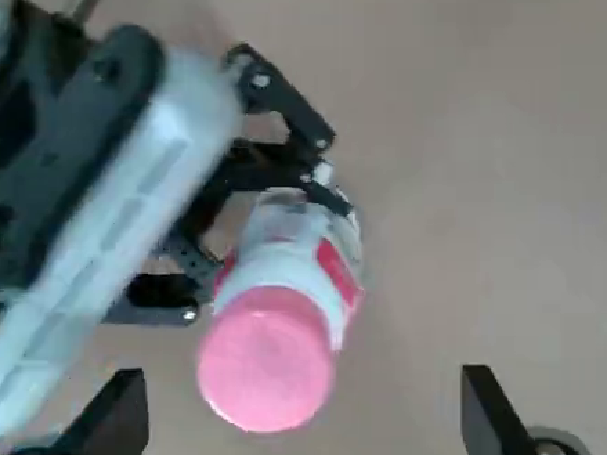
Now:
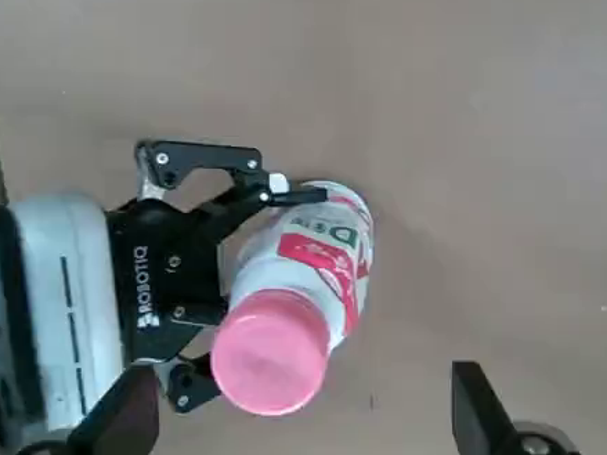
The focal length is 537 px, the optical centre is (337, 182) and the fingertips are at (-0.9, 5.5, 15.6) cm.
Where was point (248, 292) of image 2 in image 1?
[274, 280]
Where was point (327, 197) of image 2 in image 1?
[346, 214]
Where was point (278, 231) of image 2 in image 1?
[313, 229]
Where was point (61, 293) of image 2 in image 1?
[142, 174]
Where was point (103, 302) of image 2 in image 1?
[169, 208]
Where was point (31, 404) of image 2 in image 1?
[30, 269]
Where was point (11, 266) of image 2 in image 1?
[128, 113]
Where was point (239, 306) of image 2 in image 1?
[262, 292]
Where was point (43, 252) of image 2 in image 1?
[165, 123]
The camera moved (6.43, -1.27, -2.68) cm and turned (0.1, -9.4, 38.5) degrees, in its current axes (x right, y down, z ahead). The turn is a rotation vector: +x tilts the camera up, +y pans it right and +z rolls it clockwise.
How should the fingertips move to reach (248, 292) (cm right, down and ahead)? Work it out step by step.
Match in image 1: (274, 280)
Lens distortion: small
With the camera's turn undone = (274, 280) rotated by (-0.1, 9.4, -38.5) degrees = (431, 271)
Disparity in x = 431 - 248 = 183 px
Pixels from centre = 431 - 337 = 94 px
Depth = (focal length * move right - pixels from centre * move ahead) / disparity = (537 * 6.43 - 94 * (-2.68)) / 183 = (3452.91 - (-251.92)) / 183 = 3704.83 / 183 = 20.2 cm
Right of the camera = (x - centre x) * depth / focal length = (248 - 337) * 20.2 / 537 = -3.3 cm
Down from the camera = (y - centre y) * depth / focal length = (292 - 182) * 20.2 / 537 = 4.1 cm
From the fingertips = (right, down, depth) - fingertips = (-3.3, 4.1, 20.2) - (-0.9, 5.5, 15.6) = (-2.4, -1.4, 4.6) cm
Would the fingertips close on that exact spot? no
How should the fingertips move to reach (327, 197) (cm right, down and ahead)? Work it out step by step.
Match in image 1: (346, 214)
Lens distortion: small
With the camera's turn undone = (346, 214) rotated by (-0.1, 9.4, -38.5) degrees = (447, 174)
Disparity in x = 447 - 327 = 120 px
Pixels from centre = 447 - 337 = 110 px
Depth = (focal length * move right - pixels from centre * move ahead) / disparity = (537 * 6.43 - 110 * (-2.68)) / 120 = (3452.91 - (-294.8)) / 120 = 3747.71 / 120 = 31.2 cm
Right of the camera = (x - centre x) * depth / focal length = (327 - 337) * 31.2 / 537 = -0.6 cm
Down from the camera = (y - centre y) * depth / focal length = (197 - 182) * 31.2 / 537 = 0.9 cm
From the fingertips = (right, down, depth) - fingertips = (-0.6, 0.9, 31.2) - (-0.9, 5.5, 15.6) = (0.3, -4.6, 15.6) cm
Would the fingertips close on that exact spot? no
